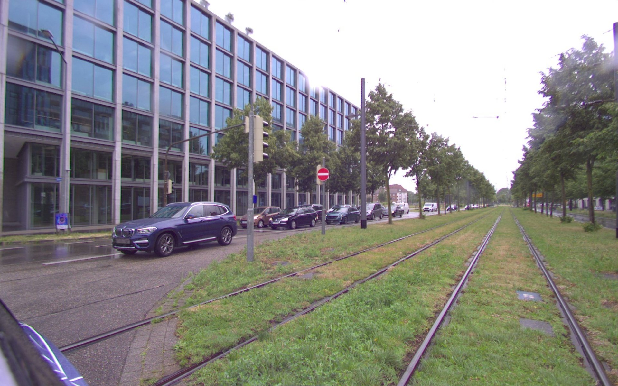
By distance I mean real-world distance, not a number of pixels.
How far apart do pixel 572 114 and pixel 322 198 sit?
50.9 meters

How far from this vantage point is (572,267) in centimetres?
785

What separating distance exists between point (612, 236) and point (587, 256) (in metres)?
8.70

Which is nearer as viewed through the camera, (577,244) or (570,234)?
(577,244)

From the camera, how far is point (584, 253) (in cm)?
1015

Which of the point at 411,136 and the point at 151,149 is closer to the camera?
the point at 411,136

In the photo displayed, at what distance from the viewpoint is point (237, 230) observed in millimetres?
13044

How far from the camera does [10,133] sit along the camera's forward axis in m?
23.4

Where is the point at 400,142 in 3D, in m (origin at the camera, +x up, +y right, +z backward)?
(3.11, 6.22, -20.78)

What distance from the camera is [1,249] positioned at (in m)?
15.5

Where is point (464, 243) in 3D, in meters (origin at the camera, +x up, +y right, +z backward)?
(-2.02, 6.41, -12.85)

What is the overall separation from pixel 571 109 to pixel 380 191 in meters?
40.5

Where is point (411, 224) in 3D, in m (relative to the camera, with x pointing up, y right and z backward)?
(-2.62, 8.76, -26.25)

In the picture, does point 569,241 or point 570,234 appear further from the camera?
point 570,234

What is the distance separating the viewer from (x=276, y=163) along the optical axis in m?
30.2

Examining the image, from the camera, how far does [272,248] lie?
10.2 metres

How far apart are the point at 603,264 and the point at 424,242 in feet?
20.4

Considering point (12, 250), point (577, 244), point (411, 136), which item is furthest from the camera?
point (411, 136)

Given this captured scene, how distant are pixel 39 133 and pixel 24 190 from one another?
250 inches

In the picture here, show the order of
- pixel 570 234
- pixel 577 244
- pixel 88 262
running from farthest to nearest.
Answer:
pixel 570 234 > pixel 577 244 > pixel 88 262

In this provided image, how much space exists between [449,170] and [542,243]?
3031 cm

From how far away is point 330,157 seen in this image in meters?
38.7

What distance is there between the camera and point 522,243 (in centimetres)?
1271
